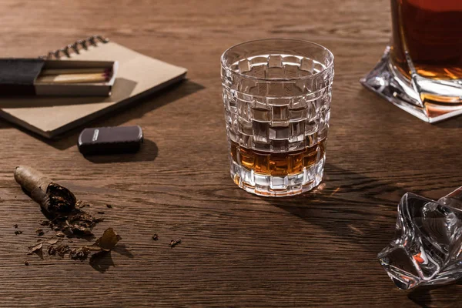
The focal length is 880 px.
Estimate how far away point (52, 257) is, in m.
0.58
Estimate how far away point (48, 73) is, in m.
0.78
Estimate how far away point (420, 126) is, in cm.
71.7
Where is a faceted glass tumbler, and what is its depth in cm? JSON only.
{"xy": [276, 113], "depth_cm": 59.7}
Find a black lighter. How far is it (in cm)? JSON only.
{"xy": [110, 140], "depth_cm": 68.7}
